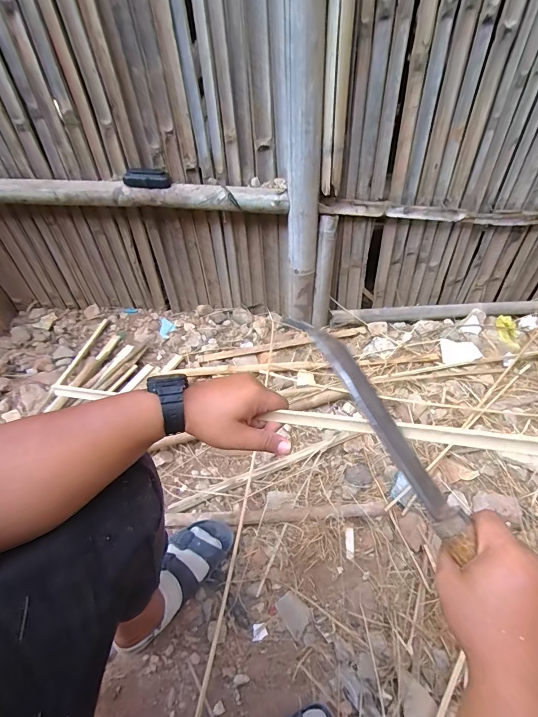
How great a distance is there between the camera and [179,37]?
768 mm

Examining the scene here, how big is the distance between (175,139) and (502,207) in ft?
2.802

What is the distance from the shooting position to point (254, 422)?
0.407m

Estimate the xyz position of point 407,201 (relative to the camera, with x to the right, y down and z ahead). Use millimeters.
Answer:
(363, -404, 953)

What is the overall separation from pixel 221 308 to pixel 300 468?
1.996ft

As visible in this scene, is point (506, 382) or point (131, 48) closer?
point (131, 48)

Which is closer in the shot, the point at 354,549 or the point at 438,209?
the point at 354,549

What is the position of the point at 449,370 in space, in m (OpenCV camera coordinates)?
(0.522, 0.041, 1.017)

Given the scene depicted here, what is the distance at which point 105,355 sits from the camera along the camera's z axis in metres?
1.091

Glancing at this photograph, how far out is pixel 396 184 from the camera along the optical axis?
926 mm

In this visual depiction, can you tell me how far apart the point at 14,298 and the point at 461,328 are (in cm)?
140.0

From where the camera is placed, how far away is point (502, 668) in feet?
0.733

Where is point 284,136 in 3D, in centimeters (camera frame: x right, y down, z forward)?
(3.5, -49.1, 83.1)

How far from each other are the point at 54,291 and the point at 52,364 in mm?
231

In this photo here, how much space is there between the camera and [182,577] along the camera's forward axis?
2.174 feet

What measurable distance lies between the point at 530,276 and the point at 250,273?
88.8cm

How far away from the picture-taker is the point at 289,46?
0.734 meters

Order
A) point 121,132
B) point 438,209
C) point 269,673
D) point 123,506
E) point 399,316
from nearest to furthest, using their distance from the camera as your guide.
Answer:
1. point 123,506
2. point 269,673
3. point 121,132
4. point 438,209
5. point 399,316

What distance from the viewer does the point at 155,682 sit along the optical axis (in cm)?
58.5

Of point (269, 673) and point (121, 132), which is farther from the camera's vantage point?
point (121, 132)

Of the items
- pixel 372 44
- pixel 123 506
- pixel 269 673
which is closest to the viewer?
pixel 123 506

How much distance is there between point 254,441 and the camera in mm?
375

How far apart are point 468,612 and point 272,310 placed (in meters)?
0.997
